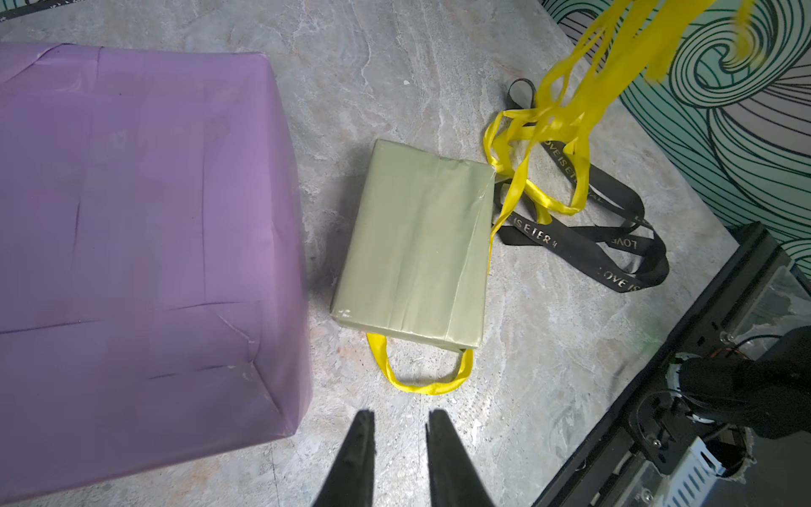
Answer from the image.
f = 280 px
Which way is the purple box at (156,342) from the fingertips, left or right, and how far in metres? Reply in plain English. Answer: Compared with the fingertips, the purple box sits off to the side by 0.125 meters left.
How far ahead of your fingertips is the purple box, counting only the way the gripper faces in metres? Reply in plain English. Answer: To be level with the purple box, the gripper must still advance 0.050 meters.
